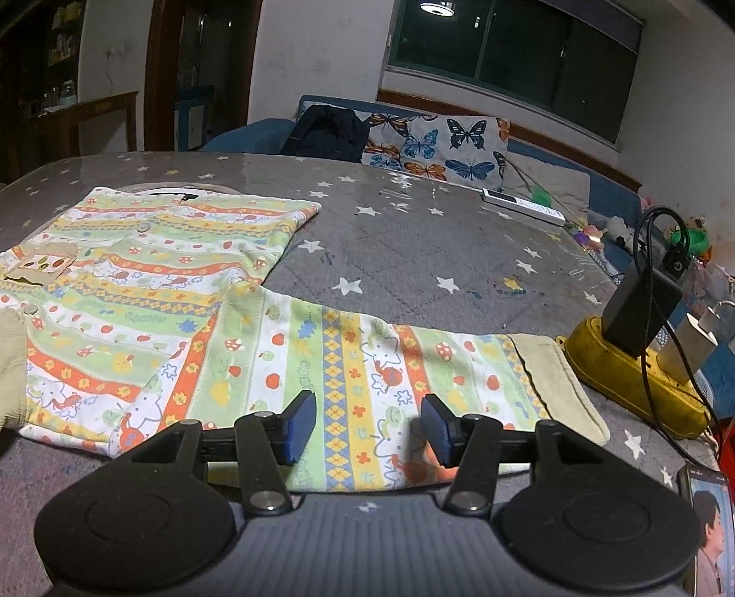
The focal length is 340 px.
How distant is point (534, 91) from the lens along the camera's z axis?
2.04 meters

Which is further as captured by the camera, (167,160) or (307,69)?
(307,69)

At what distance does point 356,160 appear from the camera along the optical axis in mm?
1300

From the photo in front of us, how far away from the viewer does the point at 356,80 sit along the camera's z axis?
162.2cm

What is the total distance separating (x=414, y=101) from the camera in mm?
1752

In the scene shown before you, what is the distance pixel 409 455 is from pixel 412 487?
0.02 meters

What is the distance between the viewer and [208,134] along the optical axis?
2970mm

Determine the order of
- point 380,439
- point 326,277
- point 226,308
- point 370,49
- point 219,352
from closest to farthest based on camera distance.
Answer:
point 380,439, point 219,352, point 226,308, point 326,277, point 370,49

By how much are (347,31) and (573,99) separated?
189.6cm

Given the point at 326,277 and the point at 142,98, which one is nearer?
the point at 326,277

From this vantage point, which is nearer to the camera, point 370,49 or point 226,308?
point 226,308

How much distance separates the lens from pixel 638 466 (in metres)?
0.16

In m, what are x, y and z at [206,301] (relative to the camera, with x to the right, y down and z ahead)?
(-0.106, -0.011, 0.207)

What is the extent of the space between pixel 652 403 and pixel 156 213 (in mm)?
500

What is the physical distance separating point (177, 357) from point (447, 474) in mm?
154

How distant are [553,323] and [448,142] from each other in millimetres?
1623

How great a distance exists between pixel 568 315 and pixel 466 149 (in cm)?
160.2

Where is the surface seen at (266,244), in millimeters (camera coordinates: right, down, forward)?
(-84, -61, 269)

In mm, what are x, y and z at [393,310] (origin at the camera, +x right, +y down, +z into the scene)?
(19, -5, 245)

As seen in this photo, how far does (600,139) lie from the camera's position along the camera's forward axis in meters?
2.03

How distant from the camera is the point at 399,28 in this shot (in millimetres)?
1844

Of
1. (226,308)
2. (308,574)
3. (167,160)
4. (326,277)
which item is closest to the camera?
(308,574)

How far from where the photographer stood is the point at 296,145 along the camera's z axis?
1283 millimetres
